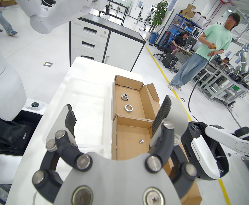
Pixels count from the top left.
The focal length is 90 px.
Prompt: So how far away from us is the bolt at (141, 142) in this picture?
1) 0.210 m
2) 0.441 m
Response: 2) 0.441 m

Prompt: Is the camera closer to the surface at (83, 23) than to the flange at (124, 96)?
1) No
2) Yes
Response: 1) No

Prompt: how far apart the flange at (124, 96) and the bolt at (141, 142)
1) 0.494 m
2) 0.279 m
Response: 2) 0.279 m

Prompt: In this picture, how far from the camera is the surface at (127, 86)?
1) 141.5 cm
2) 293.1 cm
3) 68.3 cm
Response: 3) 68.3 cm

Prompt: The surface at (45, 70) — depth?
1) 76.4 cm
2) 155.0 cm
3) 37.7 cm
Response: 2) 155.0 cm

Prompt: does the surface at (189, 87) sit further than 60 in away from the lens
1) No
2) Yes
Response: 2) Yes

